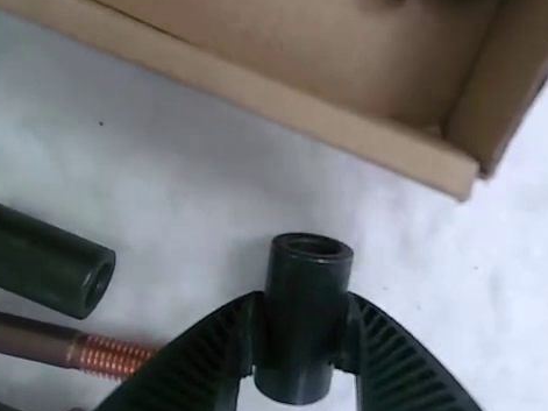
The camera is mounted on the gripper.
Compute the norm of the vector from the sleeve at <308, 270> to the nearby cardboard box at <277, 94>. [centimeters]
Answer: 4.5
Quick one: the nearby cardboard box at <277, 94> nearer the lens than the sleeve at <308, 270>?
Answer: Yes.
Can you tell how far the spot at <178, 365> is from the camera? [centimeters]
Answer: 9.8
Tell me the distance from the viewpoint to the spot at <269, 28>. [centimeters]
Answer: 11.6
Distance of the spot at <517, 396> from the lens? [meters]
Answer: 0.128
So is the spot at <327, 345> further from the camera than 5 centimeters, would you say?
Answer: Yes.
